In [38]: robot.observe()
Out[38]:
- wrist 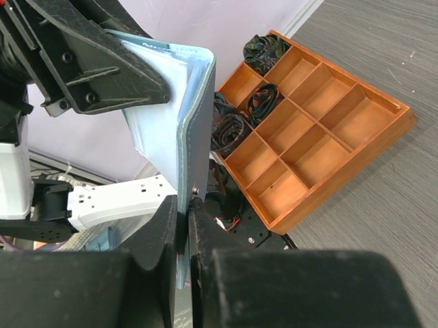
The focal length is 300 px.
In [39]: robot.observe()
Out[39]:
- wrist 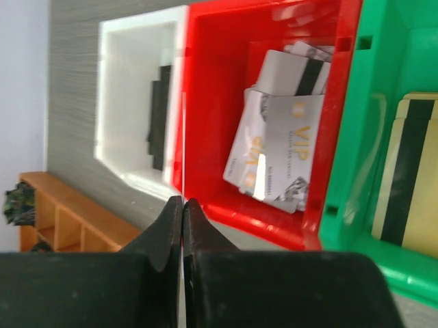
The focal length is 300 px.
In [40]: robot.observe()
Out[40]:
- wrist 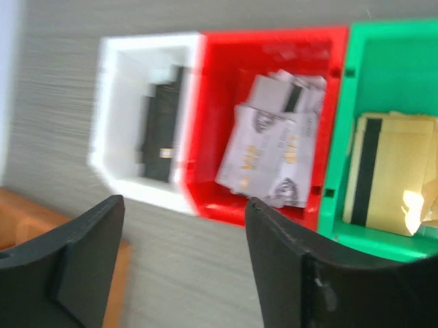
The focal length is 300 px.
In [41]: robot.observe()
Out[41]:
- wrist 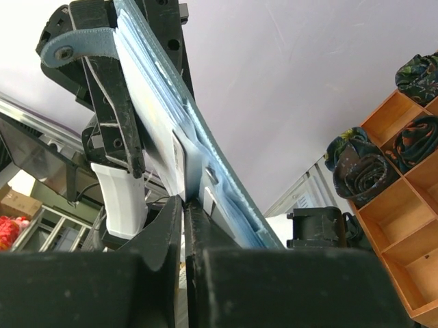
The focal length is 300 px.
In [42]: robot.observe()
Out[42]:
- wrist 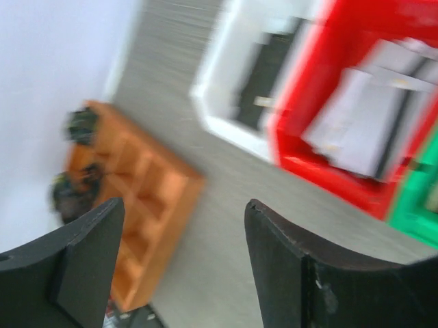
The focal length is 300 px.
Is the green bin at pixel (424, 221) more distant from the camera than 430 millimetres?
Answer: Nope.
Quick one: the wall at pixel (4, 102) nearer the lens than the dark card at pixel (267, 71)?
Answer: Nope.
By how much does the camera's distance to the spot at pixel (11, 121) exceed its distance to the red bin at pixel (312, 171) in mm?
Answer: Roughly 278 millimetres.
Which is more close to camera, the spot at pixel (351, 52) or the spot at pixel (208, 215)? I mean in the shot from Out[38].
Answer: The spot at pixel (208, 215).
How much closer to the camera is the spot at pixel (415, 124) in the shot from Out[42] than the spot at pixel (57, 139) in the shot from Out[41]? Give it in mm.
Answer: 384 millimetres.
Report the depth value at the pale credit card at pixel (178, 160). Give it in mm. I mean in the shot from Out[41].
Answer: Roughly 132 millimetres.
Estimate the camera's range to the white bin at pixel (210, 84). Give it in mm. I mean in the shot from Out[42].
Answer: Roughly 370 millimetres.
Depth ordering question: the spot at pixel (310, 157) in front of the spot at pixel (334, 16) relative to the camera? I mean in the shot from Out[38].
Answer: Yep.
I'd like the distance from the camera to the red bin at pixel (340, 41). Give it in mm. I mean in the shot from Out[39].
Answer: Roughly 162 millimetres.
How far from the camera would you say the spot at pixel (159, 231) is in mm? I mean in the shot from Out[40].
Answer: Roughly 380 millimetres.
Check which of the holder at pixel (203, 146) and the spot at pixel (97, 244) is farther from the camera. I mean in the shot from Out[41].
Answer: The spot at pixel (97, 244).
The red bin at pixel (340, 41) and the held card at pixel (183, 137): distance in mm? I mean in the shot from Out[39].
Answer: Roughly 123 millimetres.
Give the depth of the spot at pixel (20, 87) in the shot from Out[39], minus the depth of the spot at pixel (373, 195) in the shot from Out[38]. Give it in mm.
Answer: 127 millimetres.
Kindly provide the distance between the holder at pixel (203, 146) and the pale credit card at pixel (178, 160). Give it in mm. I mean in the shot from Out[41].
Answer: Roughly 18 millimetres.
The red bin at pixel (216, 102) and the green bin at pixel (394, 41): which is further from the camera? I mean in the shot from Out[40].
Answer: The red bin.
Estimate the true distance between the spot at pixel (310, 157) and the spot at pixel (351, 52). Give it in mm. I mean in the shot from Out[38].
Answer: Roughly 209 millimetres.
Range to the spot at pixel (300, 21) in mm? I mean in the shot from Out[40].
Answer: Roughly 316 millimetres.
